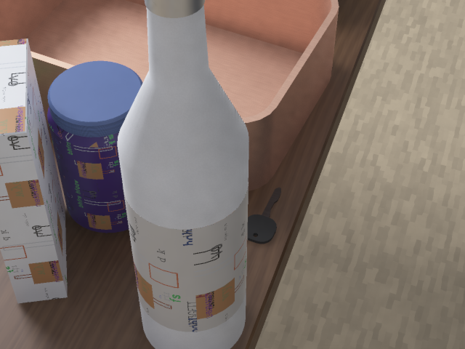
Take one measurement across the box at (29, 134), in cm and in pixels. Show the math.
Actual size ~ 19.6 cm
Edge pixels: (27, 38), (34, 301)
Size in the image = sqrt((34 - 27)**2 + (301 - 38)**2) = 263 px
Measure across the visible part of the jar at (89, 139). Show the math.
Actual size ~ 13.2 cm
Edge pixels: (81, 225), (97, 61)
Size in the image = sqrt((97 - 81)**2 + (225 - 61)**2) = 165 px
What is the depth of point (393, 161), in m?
1.73
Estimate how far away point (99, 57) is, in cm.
83.1
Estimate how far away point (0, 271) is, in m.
0.67
